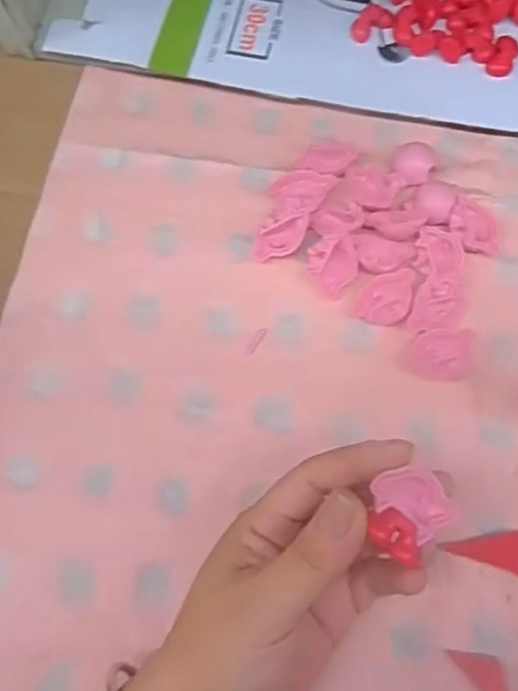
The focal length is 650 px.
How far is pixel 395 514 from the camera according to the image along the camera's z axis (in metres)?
0.247

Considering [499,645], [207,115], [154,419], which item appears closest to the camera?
[499,645]

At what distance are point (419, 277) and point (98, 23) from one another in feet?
0.843

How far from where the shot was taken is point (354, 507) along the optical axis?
0.233 meters

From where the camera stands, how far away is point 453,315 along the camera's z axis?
0.345 meters

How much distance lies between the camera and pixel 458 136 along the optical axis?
38.1 centimetres

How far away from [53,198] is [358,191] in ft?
0.588

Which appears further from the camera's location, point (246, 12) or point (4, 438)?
point (246, 12)

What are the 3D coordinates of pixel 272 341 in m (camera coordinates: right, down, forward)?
(0.008, -0.003, 0.362)

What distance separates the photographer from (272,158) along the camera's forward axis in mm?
387

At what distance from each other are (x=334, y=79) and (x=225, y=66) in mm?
69

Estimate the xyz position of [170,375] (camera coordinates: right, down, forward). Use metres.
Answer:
(-0.047, 0.015, 0.361)

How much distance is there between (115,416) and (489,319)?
209mm

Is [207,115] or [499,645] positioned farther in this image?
[207,115]

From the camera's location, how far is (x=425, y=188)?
36.3cm

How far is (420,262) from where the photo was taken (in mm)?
355

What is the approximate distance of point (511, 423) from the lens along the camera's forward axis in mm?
336

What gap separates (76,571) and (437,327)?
8.49 inches

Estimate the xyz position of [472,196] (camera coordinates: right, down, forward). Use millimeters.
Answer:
(125, -87, 360)

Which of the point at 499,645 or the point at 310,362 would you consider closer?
the point at 499,645

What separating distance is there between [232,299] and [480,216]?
0.489 ft

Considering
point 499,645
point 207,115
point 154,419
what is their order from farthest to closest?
1. point 207,115
2. point 154,419
3. point 499,645

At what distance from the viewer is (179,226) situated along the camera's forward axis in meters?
0.381
